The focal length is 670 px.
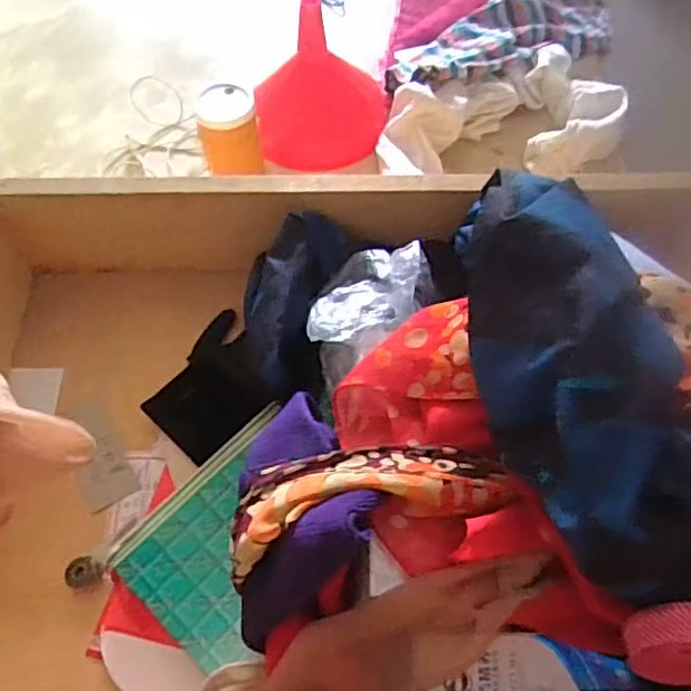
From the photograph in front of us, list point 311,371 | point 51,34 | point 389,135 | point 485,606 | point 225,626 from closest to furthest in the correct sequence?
1. point 485,606
2. point 225,626
3. point 311,371
4. point 389,135
5. point 51,34

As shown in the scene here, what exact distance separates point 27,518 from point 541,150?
1.663ft

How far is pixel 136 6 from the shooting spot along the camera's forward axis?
30.29 inches

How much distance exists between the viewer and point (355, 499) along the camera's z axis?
1.044 ft

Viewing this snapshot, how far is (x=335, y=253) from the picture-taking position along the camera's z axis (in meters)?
0.474

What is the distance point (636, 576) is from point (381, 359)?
170 mm

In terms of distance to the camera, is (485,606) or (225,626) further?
(225,626)

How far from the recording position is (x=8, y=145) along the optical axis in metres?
0.652

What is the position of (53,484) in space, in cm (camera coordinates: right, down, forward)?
(-20.3, 9.7, 46.2)

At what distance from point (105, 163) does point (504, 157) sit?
376 millimetres

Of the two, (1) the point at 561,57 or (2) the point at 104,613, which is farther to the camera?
(1) the point at 561,57

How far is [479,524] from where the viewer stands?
0.324 meters

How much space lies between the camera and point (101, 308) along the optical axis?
1.750 feet

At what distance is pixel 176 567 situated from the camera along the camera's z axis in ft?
1.313

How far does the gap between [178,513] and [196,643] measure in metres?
0.078

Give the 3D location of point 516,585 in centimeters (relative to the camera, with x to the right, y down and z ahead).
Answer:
(8.5, 12.0, 33.2)

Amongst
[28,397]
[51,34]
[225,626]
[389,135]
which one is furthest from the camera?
[51,34]

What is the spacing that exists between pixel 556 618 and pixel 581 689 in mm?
44

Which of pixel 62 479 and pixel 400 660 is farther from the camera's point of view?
pixel 62 479

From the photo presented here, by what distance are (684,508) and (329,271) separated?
0.269 m

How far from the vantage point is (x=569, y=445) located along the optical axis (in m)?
0.284

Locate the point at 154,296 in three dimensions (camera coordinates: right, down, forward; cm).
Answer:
(-15.3, -3.9, 53.6)

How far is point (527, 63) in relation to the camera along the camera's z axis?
64.5 cm
